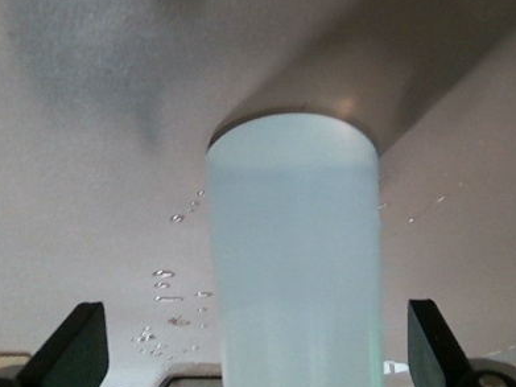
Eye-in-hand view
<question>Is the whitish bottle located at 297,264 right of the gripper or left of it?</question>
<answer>Right</answer>
